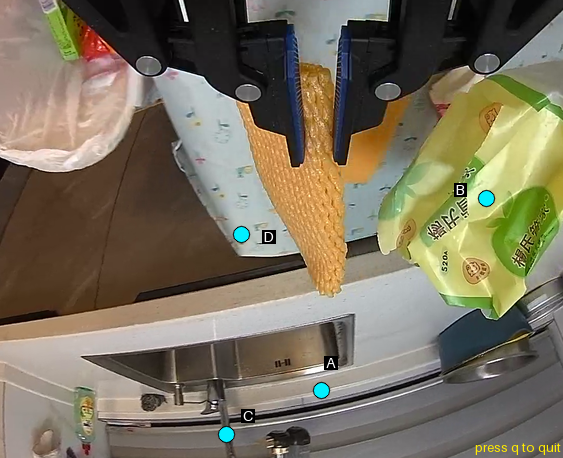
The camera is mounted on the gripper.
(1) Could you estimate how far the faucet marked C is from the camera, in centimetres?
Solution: roughly 72.9 centimeters
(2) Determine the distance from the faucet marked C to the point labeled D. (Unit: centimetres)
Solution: roughly 62.7 centimeters
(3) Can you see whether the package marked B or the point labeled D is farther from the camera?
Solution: the point labeled D
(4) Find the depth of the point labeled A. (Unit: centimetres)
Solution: roughly 86.5 centimeters
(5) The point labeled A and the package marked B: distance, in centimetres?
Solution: roughly 87.5 centimeters
